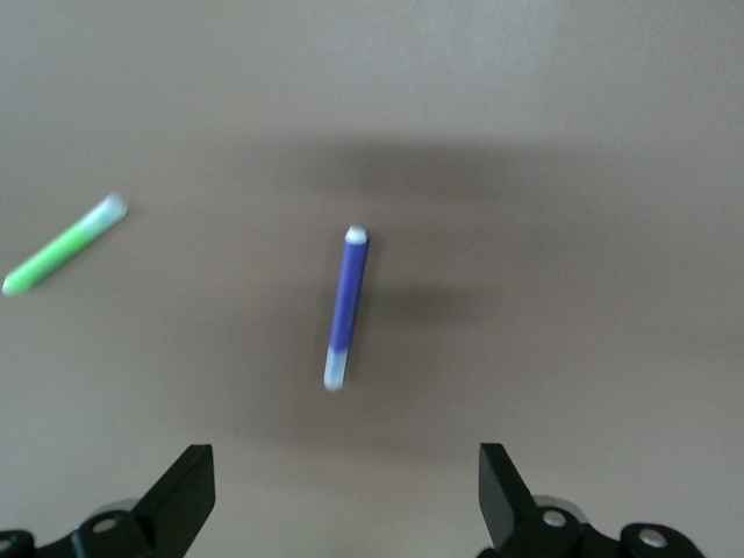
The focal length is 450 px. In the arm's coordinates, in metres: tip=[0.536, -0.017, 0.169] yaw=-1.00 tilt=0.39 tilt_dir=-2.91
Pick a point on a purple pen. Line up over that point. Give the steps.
Purple pen: at (355, 241)
Going straight down, the gripper lands at: (393, 264)
Gap right in the image ≈ -0.026 m
Gap up in the image ≈ 0.019 m
Image right, in the arm's axes = (cos(yaw), sin(yaw)) = (cos(-1.00), sin(-1.00)) = (0.540, -0.841)
Image up, in the arm's axes = (-sin(yaw), cos(yaw)) = (0.841, 0.540)
Move = gap right × image right + gap up × image up = -0.026 × (0.540, -0.841) + 0.019 × (0.841, 0.540) = (0.002, 0.032) m
New position = tip + move = (0.536, -0.017) + (0.002, 0.032) = (0.538, 0.015) m
Distance to move = √(0.002² + 0.032²) = 0.032 m
Lined up already (within 0.02 m)? 0.032 ≥ 0.02, so no
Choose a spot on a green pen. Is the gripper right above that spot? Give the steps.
Green pen: at (107, 214)
Going straight down, the gripper lands at: (393, 264)
Gap right in the image ≈ -0.209 m
Gap up in the image ≈ 0.034 m
Image right, in the arm's axes = (cos(yaw), sin(yaw)) = (cos(-1.00), sin(-1.00)) = (0.540, -0.841)
Image up, in the arm's axes = (-sin(yaw), cos(yaw)) = (0.841, 0.540)
Move = gap right × image right + gap up × image up = -0.209 × (0.540, -0.841) + 0.034 × (0.841, 0.540) = (-0.084, 0.194) m
New position = tip + move = (0.536, -0.017) + (-0.084, 0.194) = (0.452, 0.177) m
Distance to move = √((-0.084)² + 0.194²) = 0.211 m
Lined up (within 0.02 m)? 0.211 ≥ 0.02, so no
